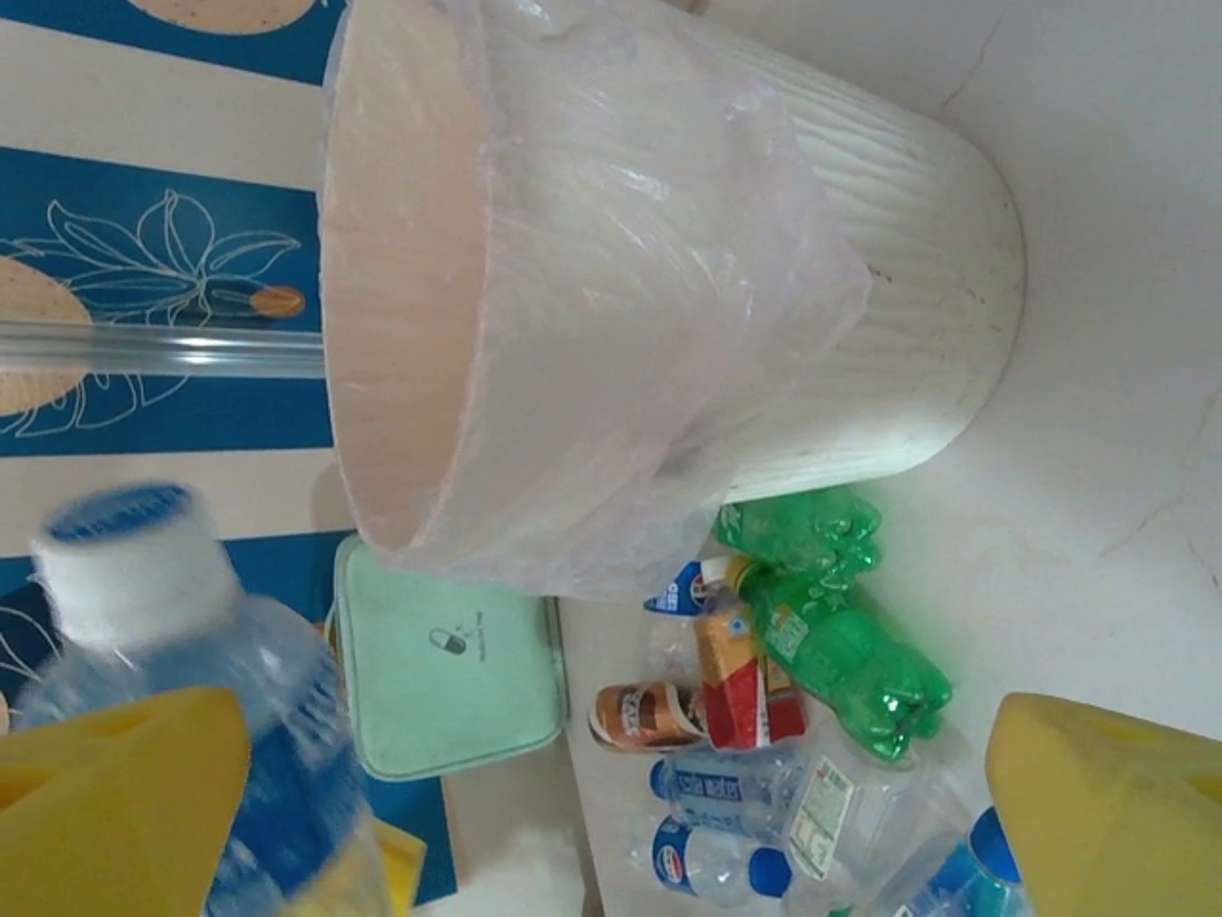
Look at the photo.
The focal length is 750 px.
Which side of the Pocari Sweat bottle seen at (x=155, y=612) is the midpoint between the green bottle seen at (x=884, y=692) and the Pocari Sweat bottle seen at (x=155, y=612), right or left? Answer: right
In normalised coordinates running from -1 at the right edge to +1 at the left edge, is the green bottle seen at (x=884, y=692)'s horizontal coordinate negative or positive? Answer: negative
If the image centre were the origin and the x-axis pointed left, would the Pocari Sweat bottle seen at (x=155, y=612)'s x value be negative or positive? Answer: positive
